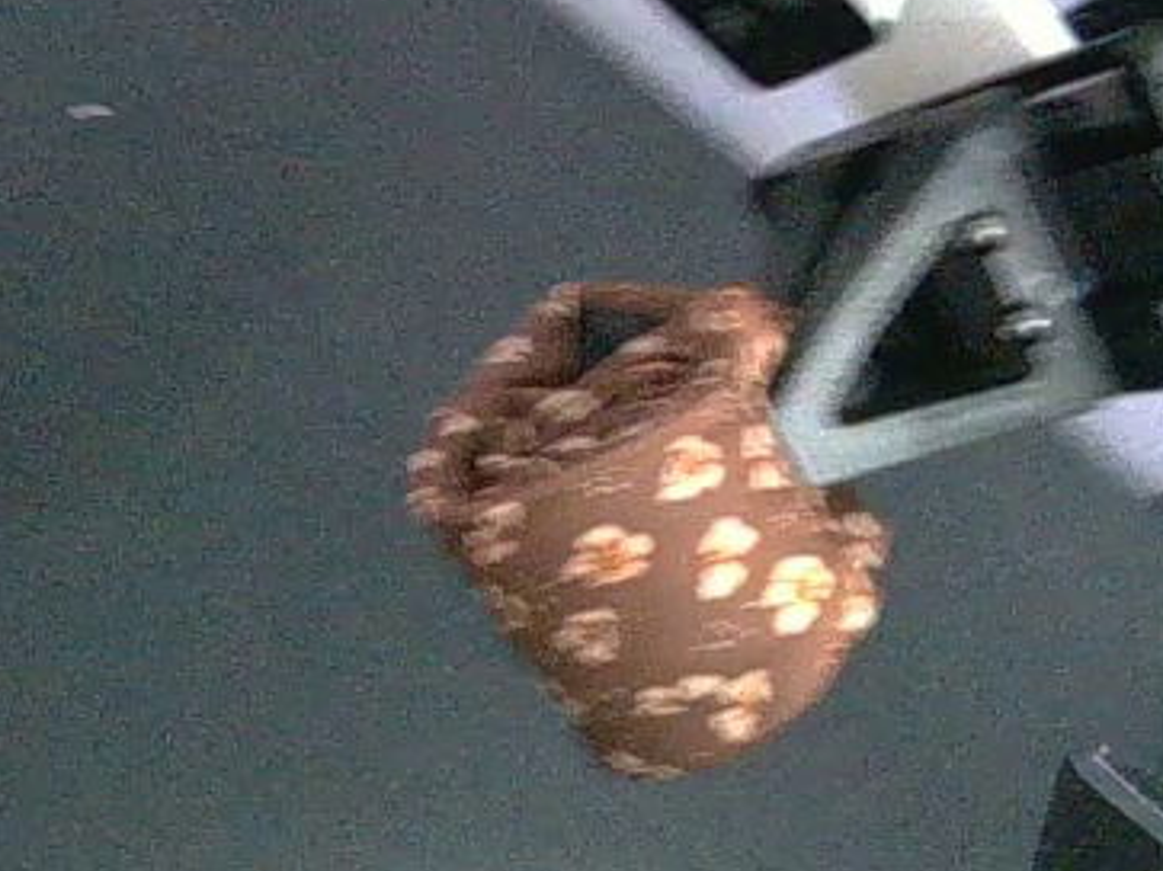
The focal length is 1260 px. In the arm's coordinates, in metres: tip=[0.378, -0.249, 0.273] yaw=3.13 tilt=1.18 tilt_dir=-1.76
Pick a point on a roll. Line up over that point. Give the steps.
Roll: pixel (651, 561)
Where the gripper would land: below the picture
Offset right in the picture: about 0.052 m
Offset up in the picture: about 0.068 m
Picture right, in the arm's axes = (cos(yaw), sin(yaw)) = (cos(3.13), sin(3.13)) = (-1.000, 0.012)
Picture up, in the arm's axes = (-sin(yaw), cos(yaw)) = (-0.012, -1.000)
Move = offset right * picture right + offset up * picture up = 0.052 * (-1.000, 0.012) + 0.068 * (-0.012, -1.000) = (-0.053, -0.067) m
Goal = tip + move = (0.378, -0.249) + (-0.053, -0.067) = (0.325, -0.316) m
Distance to move = sqrt((-0.053)^2 + (-0.067)^2) = 0.085 m
Lined up before the move (within 0.02 m)? 0.085 >= 0.02, so no
